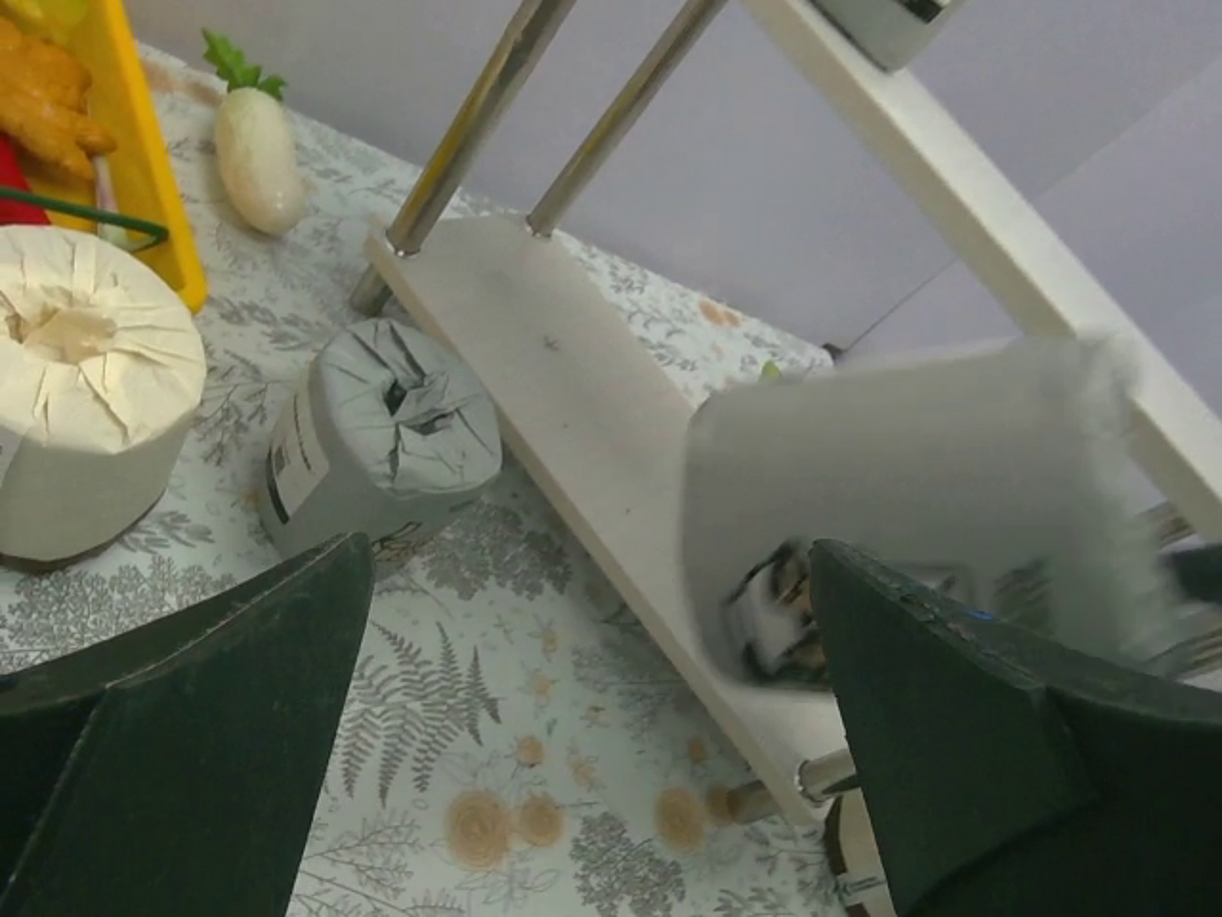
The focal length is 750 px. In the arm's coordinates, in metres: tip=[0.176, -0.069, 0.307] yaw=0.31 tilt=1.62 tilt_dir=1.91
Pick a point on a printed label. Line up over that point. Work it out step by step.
Printed label: at (298, 463)
Going straight down, the gripper lands at: (192, 872)
Error right in the picture ≈ -0.027 m (measured in the arm's xy plane; from this camera angle, the point appears right of the landing spot)
Error up in the picture ≈ 0.175 m
Picture right, in the arm's axes = (cos(yaw), sin(yaw)) = (cos(0.31), sin(0.31)) = (0.952, 0.305)
Picture up, in the arm's axes = (-sin(yaw), cos(yaw)) = (-0.305, 0.952)
Move = error right * picture right + error up * picture up = -0.027 * (0.952, 0.305) + 0.175 * (-0.305, 0.952) = (-0.079, 0.158) m
Target = tip + move = (0.176, -0.069) + (-0.079, 0.158) = (0.097, 0.089) m
Length of the move = sqrt((-0.079)^2 + 0.158^2) = 0.177 m
Lined up to begin with (within 0.02 m)? 0.177 >= 0.02, so no
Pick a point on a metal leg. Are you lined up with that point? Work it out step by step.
Metal leg: at (464, 138)
Going straight down, the gripper lands at: (192, 872)
Error right in the picture ≈ -0.017 m (measured in the arm's xy plane; from this camera angle, the point appears right of the landing spot)
Error up in the picture ≈ 0.378 m
Picture right, in the arm's axes = (cos(yaw), sin(yaw)) = (cos(0.31), sin(0.31)) = (0.952, 0.305)
Picture up, in the arm's axes = (-sin(yaw), cos(yaw)) = (-0.305, 0.952)
Move = error right * picture right + error up * picture up = -0.017 * (0.952, 0.305) + 0.378 * (-0.305, 0.952) = (-0.131, 0.355) m
Target = tip + move = (0.176, -0.069) + (-0.131, 0.355) = (0.045, 0.286) m
Length of the move = sqrt((-0.131)^2 + 0.355^2) = 0.378 m
Lined up (within 0.02 m)? 0.378 >= 0.02, so no
